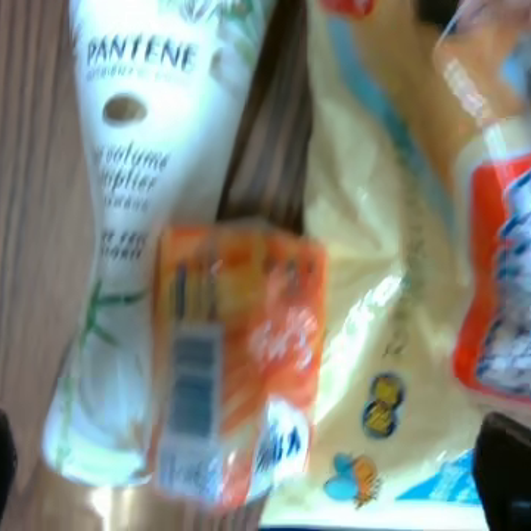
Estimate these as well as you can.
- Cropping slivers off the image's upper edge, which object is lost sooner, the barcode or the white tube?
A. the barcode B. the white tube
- B.
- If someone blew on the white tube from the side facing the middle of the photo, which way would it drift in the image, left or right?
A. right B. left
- B.
